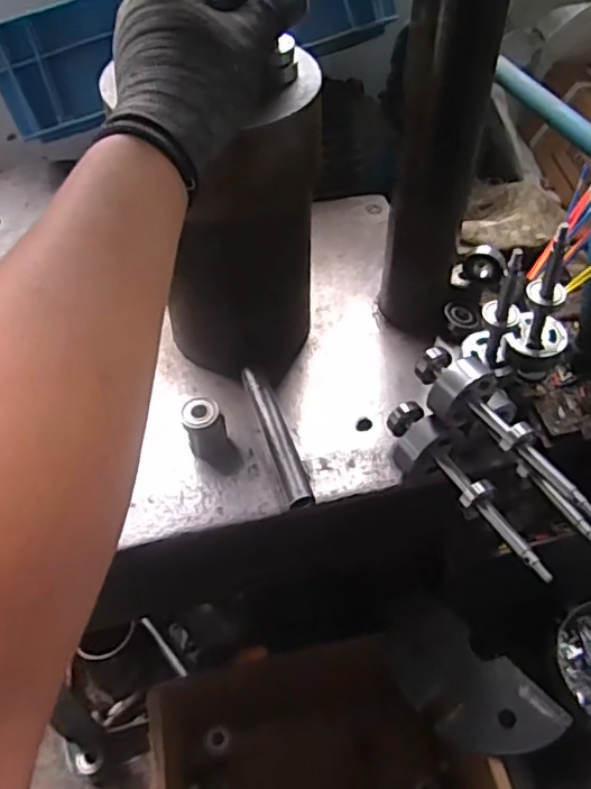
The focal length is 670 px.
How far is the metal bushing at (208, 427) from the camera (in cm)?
53.7
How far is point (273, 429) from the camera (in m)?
0.540
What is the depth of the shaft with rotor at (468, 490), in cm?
49.5
